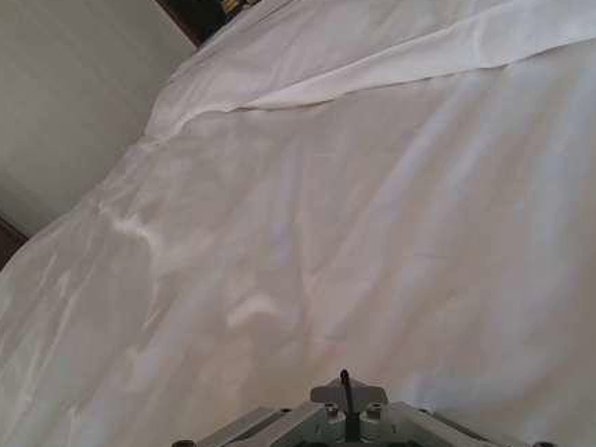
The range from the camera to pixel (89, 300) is 610mm.
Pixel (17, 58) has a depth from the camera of 3140mm.
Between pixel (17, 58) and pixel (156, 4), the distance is 873mm.
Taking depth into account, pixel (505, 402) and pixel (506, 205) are 105mm apart.
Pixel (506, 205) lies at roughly 259mm from the camera.
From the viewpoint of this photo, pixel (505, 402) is 188mm away.
